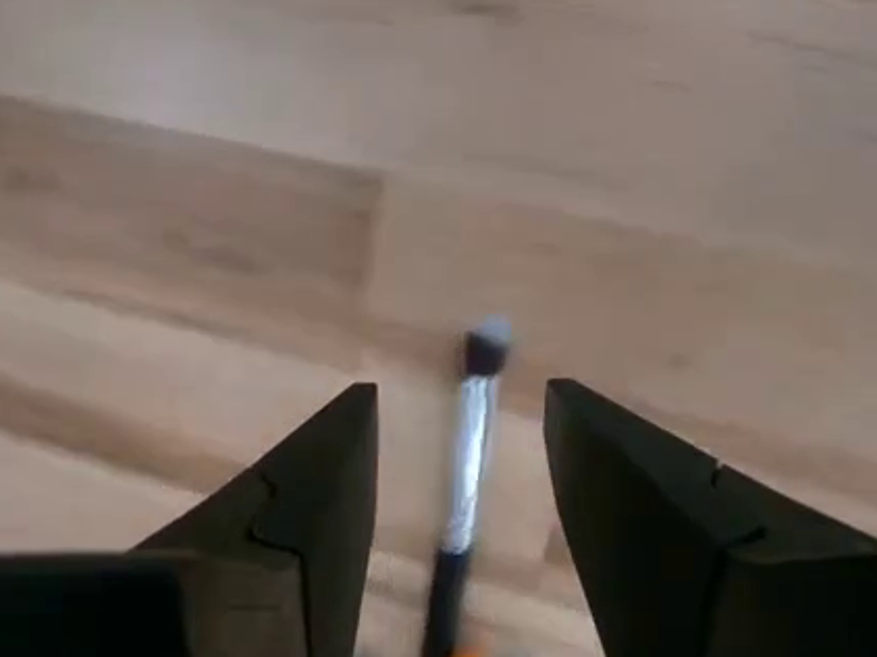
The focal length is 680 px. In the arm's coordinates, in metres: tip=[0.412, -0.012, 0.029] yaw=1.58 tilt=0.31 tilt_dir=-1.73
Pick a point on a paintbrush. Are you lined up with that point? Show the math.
Paintbrush: at (462, 437)
Going straight down, the gripper lands at: (510, 331)
Offset right in the image ≈ -0.009 m
Offset up in the image ≈ -0.026 m
Image right, in the arm's axes = (cos(yaw), sin(yaw)) = (cos(1.58), sin(1.58)) = (-0.009, 1.000)
Image up, in the arm's axes = (-sin(yaw), cos(yaw)) = (-1.000, -0.009)
Move = offset right · image right + offset up · image up = -0.009 · (-0.009, 1.000) + (-0.026) · (-1.000, -0.009) = (0.026, -0.009) m
Target = tip + move = (0.412, -0.012) + (0.026, -0.009) = (0.438, -0.021) m
Length of the move = √(0.026² + (-0.009)²) = 0.028 m
Lined up (within 0.02 m)? 0.028 ≥ 0.02, so no
